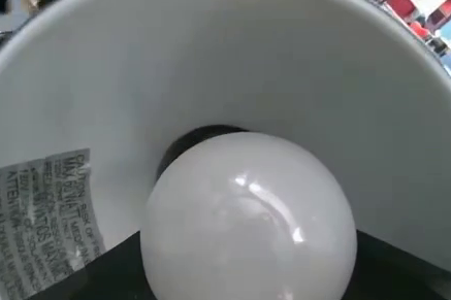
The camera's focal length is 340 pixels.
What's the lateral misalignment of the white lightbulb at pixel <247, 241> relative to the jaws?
left 4 millimetres
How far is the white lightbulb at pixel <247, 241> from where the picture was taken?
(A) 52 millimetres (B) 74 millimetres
(B)
